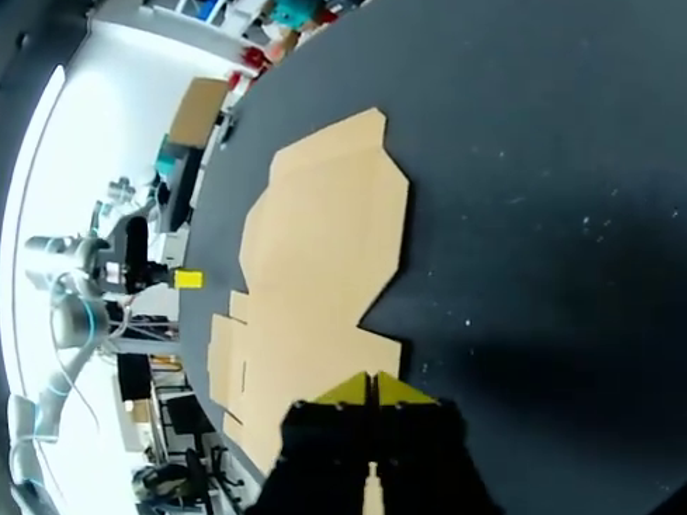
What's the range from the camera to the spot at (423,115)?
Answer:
7.7 inches.
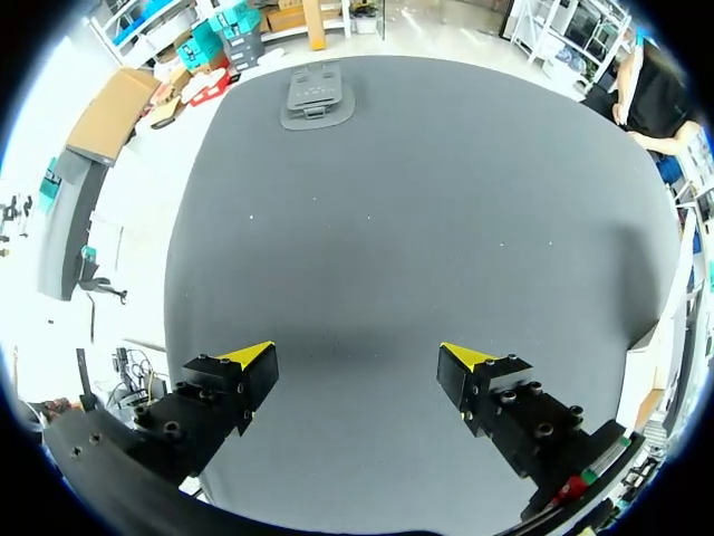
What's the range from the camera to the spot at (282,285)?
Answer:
6.8 inches.
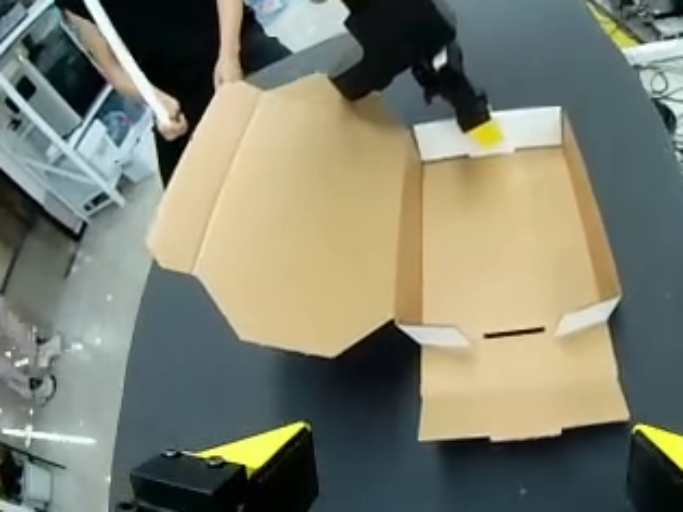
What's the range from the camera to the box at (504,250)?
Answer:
13.9 inches.
